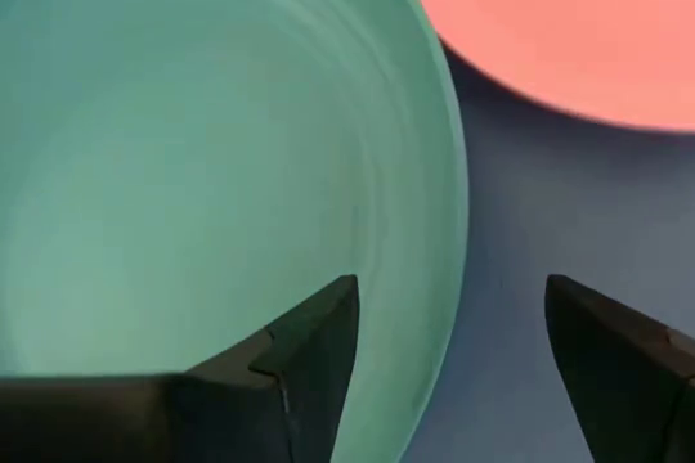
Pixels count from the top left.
**Work out how far the green plate at (x=193, y=180) is from the camera's viewpoint.
1: 150 mm
2: 84 mm
3: 47 mm**
1

**L/R offset to the green plate at (x=193, y=180) from the tips?
1: left by 89 mm
2: right by 89 mm**
1

